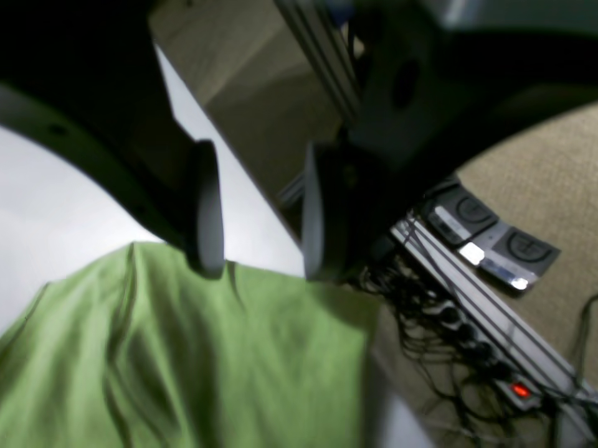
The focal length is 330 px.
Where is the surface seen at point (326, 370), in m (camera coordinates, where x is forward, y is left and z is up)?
(0.122, -0.010, -0.053)

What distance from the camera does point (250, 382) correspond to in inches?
5.19

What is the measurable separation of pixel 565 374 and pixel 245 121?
1187mm

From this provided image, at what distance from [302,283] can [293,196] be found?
0.819 m

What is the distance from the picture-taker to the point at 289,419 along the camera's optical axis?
122 millimetres

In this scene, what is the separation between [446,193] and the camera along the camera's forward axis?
2.792 ft

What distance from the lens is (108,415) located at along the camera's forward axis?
0.500 feet

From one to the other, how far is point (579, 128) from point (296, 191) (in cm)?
64.9

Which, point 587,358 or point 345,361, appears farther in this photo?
point 587,358

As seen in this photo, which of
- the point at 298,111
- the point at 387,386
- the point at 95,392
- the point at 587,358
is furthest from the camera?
the point at 298,111

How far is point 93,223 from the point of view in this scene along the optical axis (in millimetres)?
215

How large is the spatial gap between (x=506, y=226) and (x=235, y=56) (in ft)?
4.159

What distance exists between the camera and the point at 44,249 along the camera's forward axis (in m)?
0.232

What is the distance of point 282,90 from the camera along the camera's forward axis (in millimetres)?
1292

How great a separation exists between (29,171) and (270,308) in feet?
0.955

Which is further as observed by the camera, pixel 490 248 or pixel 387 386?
pixel 490 248

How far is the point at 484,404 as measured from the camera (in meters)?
0.691

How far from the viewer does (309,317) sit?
0.425 feet

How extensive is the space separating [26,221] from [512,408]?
0.823 m

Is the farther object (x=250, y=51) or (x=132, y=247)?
(x=250, y=51)

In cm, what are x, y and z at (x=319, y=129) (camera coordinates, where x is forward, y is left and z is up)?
(115.4, -7.1, 32.4)

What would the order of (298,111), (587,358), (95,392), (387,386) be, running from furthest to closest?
(298,111), (587,358), (95,392), (387,386)

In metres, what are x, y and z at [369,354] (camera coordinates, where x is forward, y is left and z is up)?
(0.118, -0.024, -0.045)
